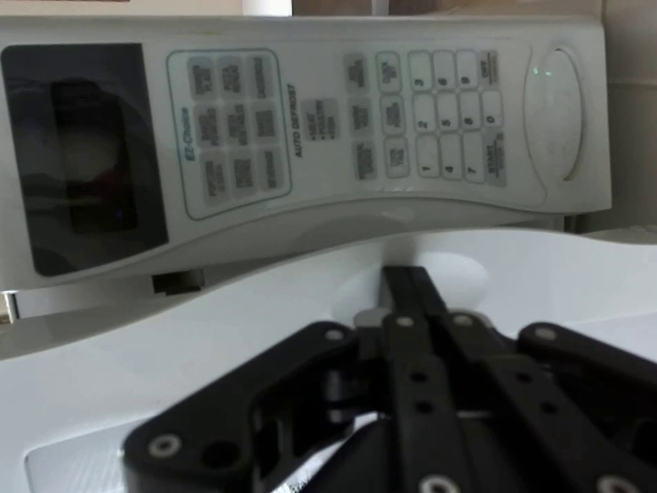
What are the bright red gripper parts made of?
The gripper parts in view are black, not bright red, and their material can't be confirmed from the photo.
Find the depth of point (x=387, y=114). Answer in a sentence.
The photo places point (x=387, y=114) at a depth of 22.5cm.
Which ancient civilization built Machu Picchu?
The Inca
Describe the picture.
A black robot gripper extends over a smooth white surface, with a white appliance control panel with a keypad and a dark display turned sideways behind it.
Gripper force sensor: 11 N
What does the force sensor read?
11 N
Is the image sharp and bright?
No, it is fairly dim and a little soft, so much of the small lettering is hard to read.
